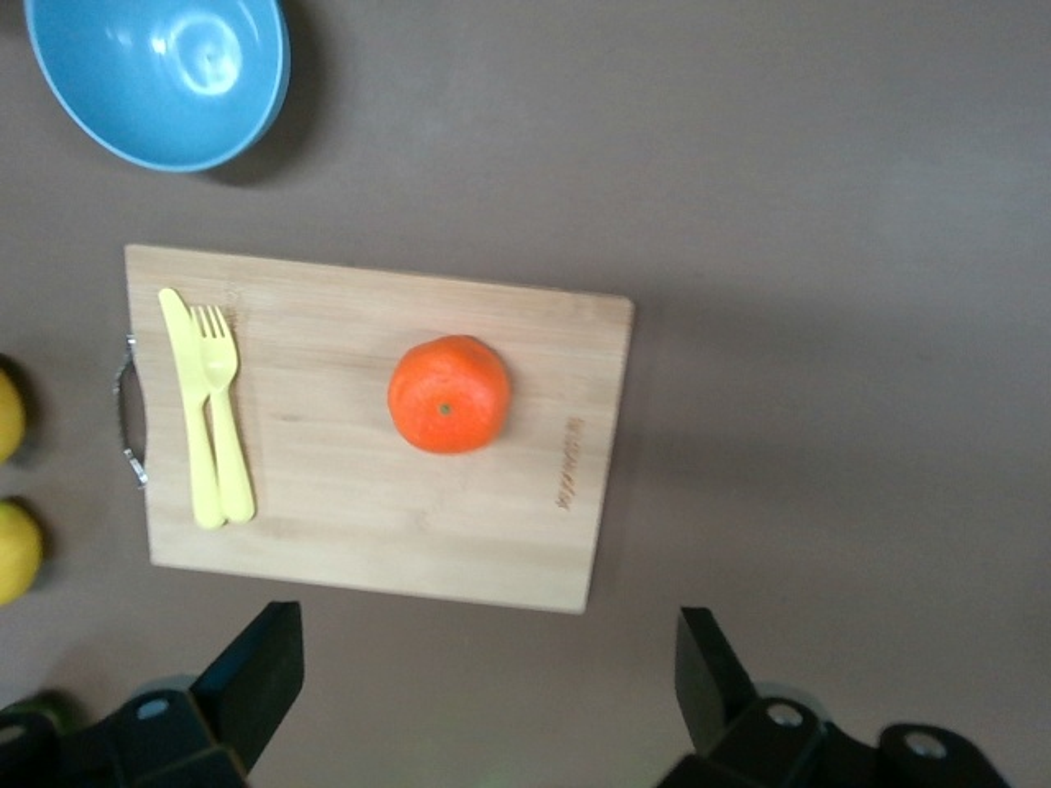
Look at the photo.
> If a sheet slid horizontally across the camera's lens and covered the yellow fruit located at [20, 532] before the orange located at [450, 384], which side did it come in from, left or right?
left
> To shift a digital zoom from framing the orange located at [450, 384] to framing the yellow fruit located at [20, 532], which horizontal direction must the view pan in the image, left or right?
left
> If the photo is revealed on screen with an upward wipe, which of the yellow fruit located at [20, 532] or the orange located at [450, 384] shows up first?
the yellow fruit
